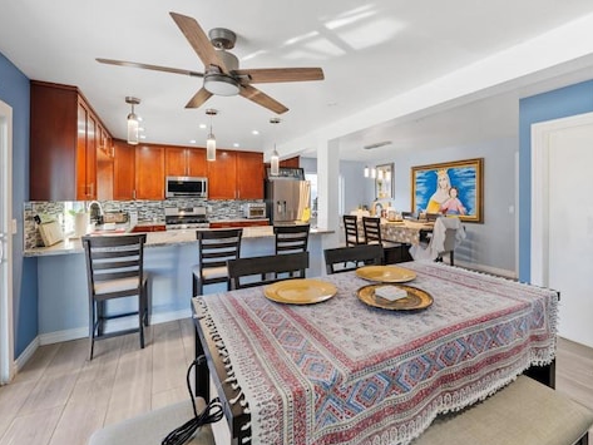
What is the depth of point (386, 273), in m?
1.656
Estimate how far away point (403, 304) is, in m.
1.270
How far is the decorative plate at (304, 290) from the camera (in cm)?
137.7
